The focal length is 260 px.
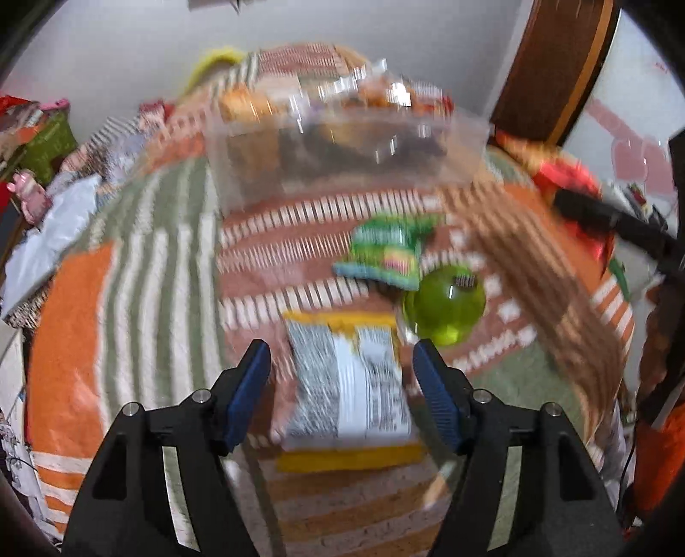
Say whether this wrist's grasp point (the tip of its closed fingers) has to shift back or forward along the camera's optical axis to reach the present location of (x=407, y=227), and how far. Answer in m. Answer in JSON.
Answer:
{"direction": "forward", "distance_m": 0.035}

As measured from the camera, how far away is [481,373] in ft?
0.44

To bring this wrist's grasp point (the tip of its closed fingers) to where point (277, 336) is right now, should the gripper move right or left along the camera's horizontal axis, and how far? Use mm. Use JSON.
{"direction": "left", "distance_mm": 38}

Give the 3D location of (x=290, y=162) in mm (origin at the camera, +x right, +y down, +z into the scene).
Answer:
(-40, -86, 182)

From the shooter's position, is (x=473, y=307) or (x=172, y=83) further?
(x=172, y=83)

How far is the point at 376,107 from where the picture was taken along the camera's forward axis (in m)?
0.20

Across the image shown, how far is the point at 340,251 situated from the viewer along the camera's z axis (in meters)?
0.18

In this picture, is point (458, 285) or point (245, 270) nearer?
point (458, 285)

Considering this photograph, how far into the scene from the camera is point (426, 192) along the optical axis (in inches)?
9.32

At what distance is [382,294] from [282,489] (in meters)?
0.13

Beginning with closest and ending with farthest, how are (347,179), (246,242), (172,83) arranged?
(246,242), (347,179), (172,83)

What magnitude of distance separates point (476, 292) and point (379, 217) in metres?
0.09

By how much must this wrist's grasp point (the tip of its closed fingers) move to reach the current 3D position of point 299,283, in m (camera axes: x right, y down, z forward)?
(-0.028, -0.030, 0.034)

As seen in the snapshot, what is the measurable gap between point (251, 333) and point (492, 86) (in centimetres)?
256.5

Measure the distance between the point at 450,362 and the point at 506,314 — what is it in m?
0.06

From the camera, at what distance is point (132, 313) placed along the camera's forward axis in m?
0.14

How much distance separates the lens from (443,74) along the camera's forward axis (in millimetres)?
1420

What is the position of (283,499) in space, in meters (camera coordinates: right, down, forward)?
(-0.030, 0.111, 0.093)

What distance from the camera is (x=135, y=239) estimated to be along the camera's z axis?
0.17 meters

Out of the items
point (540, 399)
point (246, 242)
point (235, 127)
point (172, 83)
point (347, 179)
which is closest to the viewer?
point (540, 399)

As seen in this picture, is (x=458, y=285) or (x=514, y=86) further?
(x=514, y=86)

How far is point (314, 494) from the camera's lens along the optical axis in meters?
0.10

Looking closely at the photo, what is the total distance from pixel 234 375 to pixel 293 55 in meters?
0.66

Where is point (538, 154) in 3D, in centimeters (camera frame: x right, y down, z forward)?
(12.1, -7.6, 11.7)

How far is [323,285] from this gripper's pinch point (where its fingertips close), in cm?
4.7

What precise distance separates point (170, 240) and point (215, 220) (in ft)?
0.14

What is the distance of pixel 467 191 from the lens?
0.26 m
